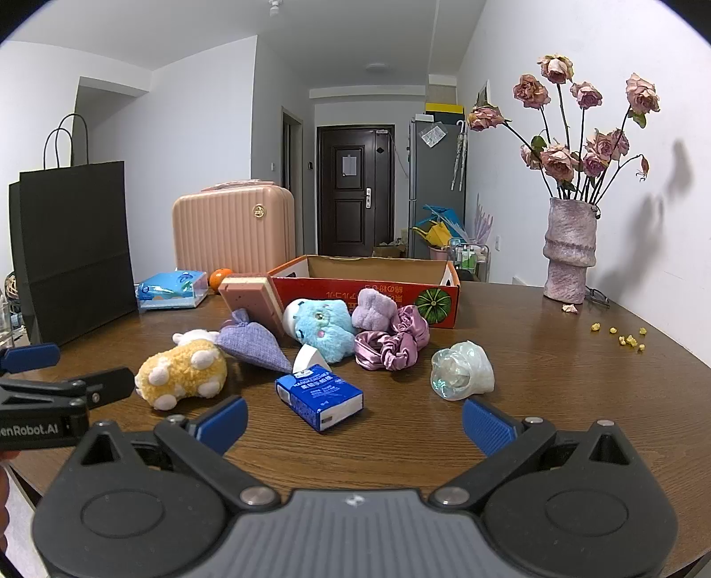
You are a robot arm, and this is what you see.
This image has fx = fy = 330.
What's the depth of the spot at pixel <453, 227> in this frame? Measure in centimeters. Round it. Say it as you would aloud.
Two hundred forty-eight centimetres.
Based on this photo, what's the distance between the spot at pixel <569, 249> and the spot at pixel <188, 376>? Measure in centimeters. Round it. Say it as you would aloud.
Seventy-four centimetres.
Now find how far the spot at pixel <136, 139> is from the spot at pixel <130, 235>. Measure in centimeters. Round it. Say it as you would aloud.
One hundred nine centimetres.
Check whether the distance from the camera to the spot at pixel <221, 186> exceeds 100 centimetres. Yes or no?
No.
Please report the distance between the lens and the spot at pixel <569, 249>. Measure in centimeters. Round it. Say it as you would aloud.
Sixty-one centimetres.
